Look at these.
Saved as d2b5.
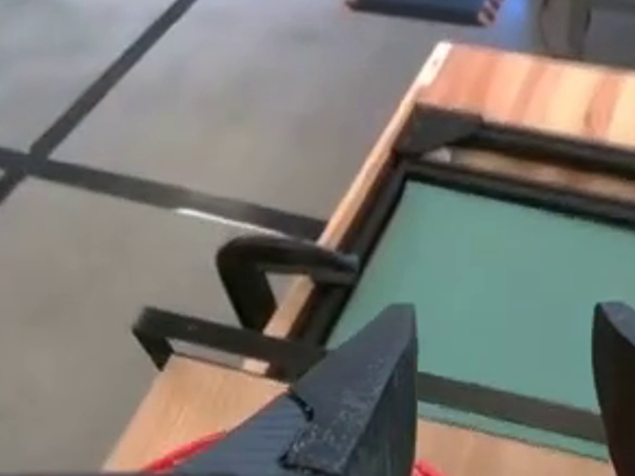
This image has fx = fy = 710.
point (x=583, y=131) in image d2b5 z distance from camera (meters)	0.6
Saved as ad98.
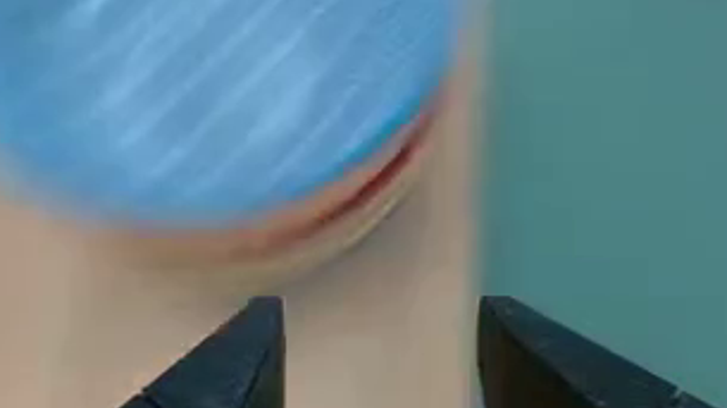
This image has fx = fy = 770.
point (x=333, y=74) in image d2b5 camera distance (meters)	2.0
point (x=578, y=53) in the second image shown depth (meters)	0.5
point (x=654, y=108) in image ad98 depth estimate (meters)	0.4
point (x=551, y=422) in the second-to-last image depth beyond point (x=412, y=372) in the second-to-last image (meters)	0.2
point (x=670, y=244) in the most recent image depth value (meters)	0.4
